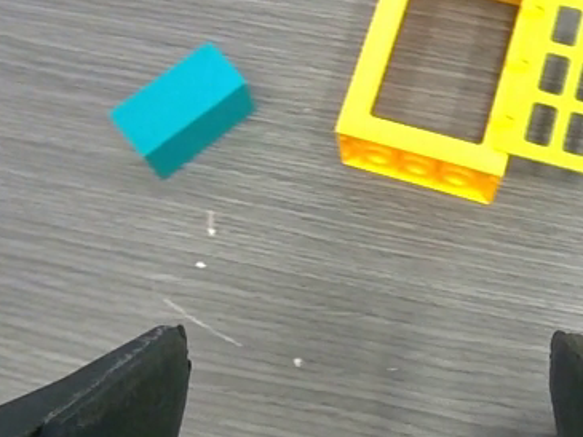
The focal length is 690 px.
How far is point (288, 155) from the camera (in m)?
0.288
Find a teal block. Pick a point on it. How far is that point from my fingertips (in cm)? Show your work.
Where the fingertips would meet: pixel (366, 352), depth ~ 14.9 cm
Teal block: pixel (181, 109), depth ~ 26.7 cm
Forward = object depth - fingertip depth = 26.7 - 14.9 = 11.8 cm
Right of the fingertips ~ -7.4 cm
Down from the fingertips ~ -8.0 cm
Distance = sqrt(forward**2 + right**2 + down**2) = sqrt(11.8**2 + (-7.4)**2 + (-8.0)**2) = 16.1 cm
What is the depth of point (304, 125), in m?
0.291
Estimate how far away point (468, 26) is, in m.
0.302
